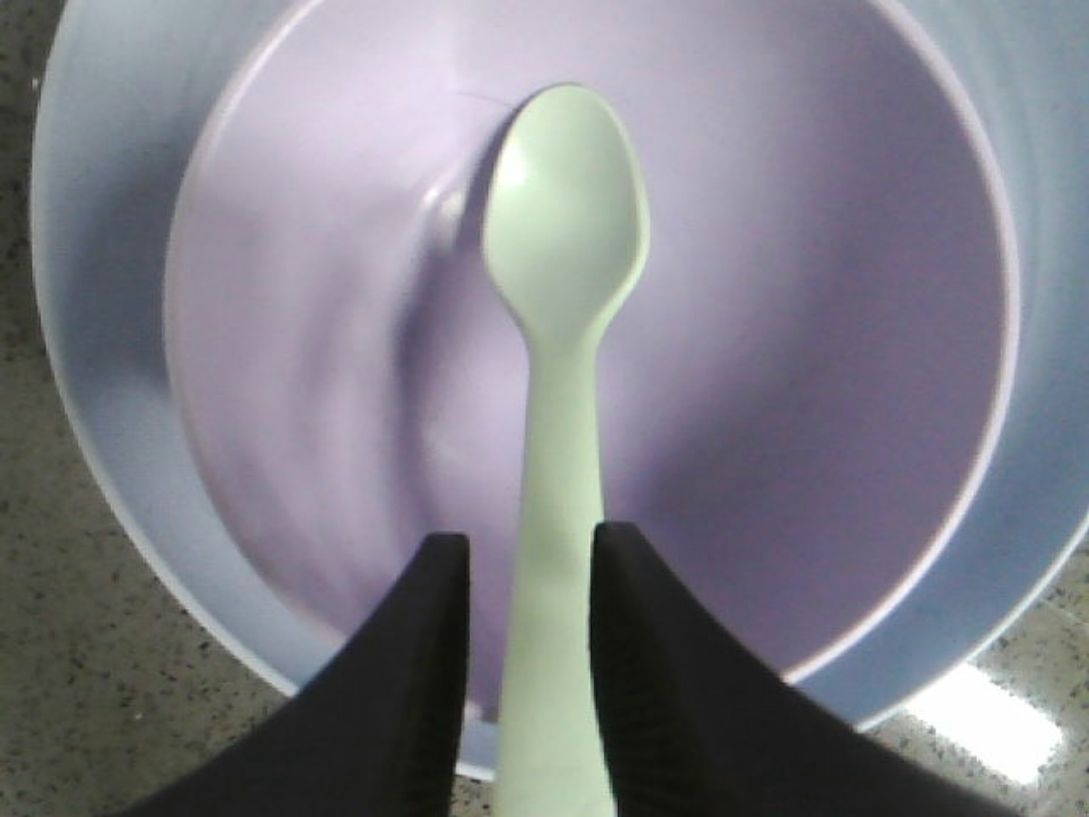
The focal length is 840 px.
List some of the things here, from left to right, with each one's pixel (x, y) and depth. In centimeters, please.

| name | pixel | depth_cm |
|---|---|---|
| light blue bowl | [130, 87] | 16.0 |
| purple bowl | [805, 377] | 16.9 |

